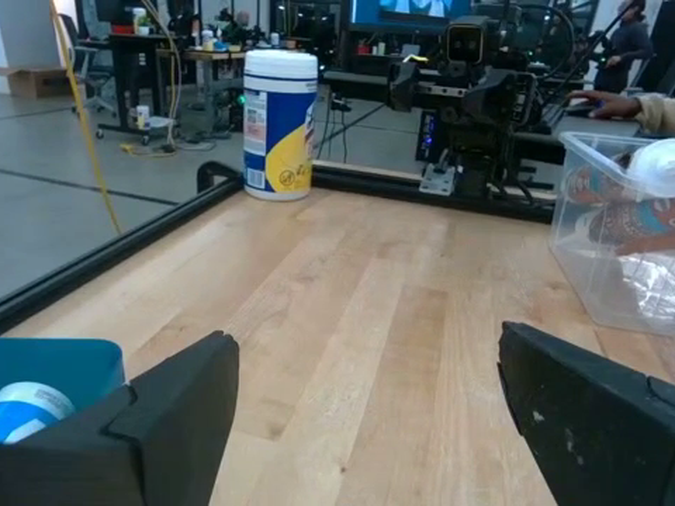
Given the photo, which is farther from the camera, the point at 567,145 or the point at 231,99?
the point at 231,99

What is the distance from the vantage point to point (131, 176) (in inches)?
131.97

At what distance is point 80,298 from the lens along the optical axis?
416 millimetres

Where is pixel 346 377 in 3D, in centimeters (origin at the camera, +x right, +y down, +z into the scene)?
(0.7, 9.6, 35.2)

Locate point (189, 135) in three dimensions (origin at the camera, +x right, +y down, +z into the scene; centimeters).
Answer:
(-144.7, -114.2, 439.4)

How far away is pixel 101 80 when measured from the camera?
4379mm

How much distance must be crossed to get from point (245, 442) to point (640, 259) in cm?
37.7

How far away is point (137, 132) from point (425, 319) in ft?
14.807

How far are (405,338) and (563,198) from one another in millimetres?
308

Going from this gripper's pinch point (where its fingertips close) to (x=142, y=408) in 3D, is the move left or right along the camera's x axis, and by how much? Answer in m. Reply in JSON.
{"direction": "left", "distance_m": 0.035}

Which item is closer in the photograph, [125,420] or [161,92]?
[125,420]

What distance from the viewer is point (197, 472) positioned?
0.256ft

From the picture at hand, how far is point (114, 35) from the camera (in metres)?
3.713

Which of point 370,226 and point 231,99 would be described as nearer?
point 370,226

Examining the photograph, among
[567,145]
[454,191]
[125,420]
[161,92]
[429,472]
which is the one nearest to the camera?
[125,420]

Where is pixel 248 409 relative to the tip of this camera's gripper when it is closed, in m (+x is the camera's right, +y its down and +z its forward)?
(-0.068, 0.088, 0.202)

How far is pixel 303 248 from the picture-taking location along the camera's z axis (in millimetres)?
558

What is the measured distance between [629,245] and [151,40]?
14.084ft

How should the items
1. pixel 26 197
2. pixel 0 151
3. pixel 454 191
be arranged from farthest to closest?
pixel 0 151 → pixel 26 197 → pixel 454 191

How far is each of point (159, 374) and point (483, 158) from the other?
71.8 cm

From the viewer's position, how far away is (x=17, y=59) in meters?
5.149

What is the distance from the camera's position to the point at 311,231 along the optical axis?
2.004 feet

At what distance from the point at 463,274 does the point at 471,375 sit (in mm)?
182

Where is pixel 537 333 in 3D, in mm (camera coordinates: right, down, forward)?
(43, 17, 98)

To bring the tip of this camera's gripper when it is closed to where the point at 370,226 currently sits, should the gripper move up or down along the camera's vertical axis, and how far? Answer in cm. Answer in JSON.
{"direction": "up", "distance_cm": 5.6}

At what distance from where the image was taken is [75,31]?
3785 millimetres

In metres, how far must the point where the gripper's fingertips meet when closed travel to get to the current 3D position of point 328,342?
0.288
